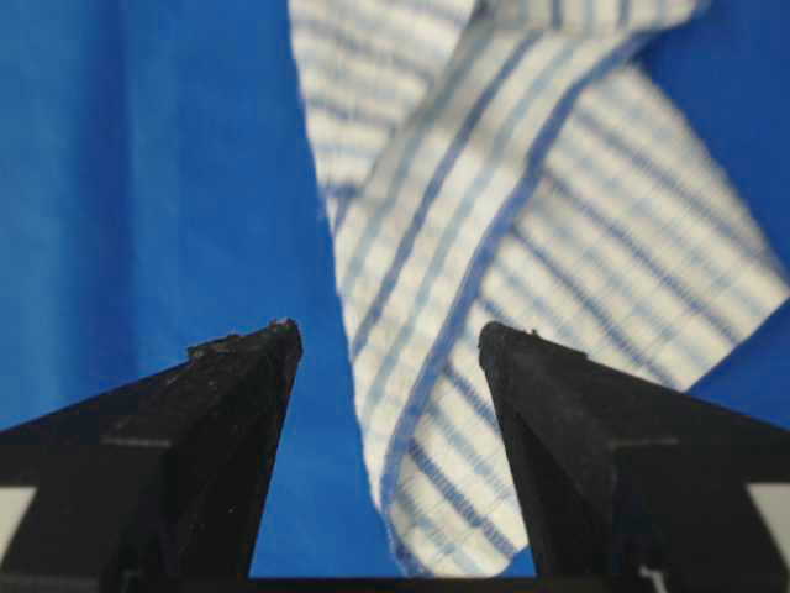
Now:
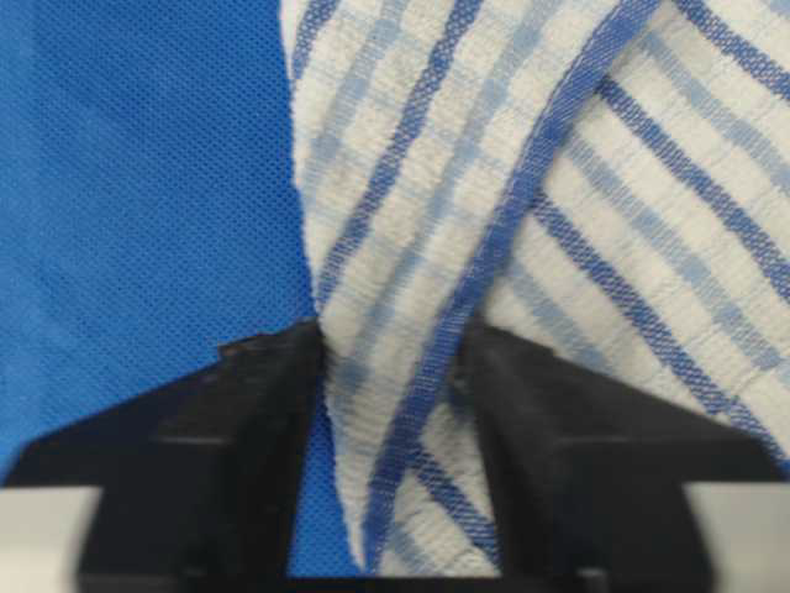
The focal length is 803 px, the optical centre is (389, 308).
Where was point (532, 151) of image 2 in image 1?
[473, 268]
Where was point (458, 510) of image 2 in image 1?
[434, 477]
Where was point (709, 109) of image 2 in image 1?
[574, 245]
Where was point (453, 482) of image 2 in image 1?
[431, 460]
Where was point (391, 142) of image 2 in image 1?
[394, 263]
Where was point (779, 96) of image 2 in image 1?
[612, 238]
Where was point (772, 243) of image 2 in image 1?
[610, 320]
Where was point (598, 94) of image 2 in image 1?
[511, 236]
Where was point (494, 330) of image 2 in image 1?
on the gripper
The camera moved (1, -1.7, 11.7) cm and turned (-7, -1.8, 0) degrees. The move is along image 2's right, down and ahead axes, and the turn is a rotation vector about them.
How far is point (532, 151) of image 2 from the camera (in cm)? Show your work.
Same point in image 1: (473, 268)
Lens distortion: small
Without the rotation = (473, 268) rotated by (7, 1.8, 0) degrees = (500, 168)
Parallax in x = 500 - 532 = -32 px
Pixels from centre = 500 - 389 = 111 px
Depth = (focal length * move right - pixels from centre * move ahead) / parallax = (803 * 1 - 111 * 11.7) / (-32) = (803 - 1298.7) / (-32) = -495.7 / (-32) = 15.5 cm
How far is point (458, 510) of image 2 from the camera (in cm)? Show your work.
Same point in image 1: (434, 477)
Lens distortion: small
Without the rotation = (434, 477) rotated by (7, 1.8, 0) degrees = (458, 377)
Parallax in y = 377 - 510 = -133 px
Pixels from centre = 377 - 308 = 69 px
Depth = (focal length * move down - pixels from centre * move ahead) / parallax = (803 * (-1.7) - 69 * 11.7) / (-133) = (-1365.1 - 807.3) / (-133) = -2172.4 / (-133) = 16.3 cm
